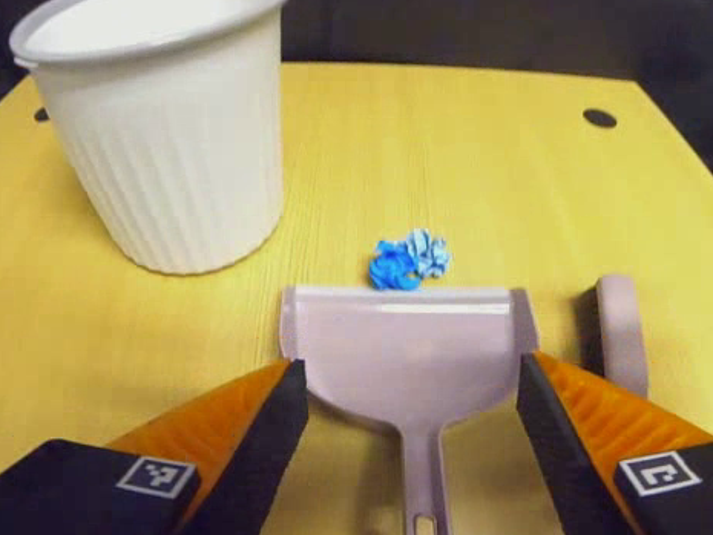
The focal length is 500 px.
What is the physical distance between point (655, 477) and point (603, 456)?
20 mm

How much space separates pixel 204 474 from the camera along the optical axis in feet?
0.315

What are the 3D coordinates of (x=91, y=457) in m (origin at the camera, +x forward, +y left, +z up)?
(0.086, 0.056, -0.048)

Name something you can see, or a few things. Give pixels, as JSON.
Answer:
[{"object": "pale mauve dustpan", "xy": [410, 353]}, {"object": "wooden desktop", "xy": [39, 318]}, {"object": "white ribbed garbage bin", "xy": [172, 115]}, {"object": "small matching broom", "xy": [621, 333]}]

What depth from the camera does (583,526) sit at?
8.4cm

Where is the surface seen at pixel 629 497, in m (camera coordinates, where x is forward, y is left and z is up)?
(0.071, -0.047, -0.051)

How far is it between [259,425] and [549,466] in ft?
0.252

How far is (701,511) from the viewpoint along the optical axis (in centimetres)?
5.9

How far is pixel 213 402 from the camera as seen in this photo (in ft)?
0.432

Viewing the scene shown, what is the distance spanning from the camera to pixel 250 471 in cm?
11.3

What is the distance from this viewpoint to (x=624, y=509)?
70 millimetres

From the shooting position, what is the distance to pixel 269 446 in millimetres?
131

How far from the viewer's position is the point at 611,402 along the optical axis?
11.4cm
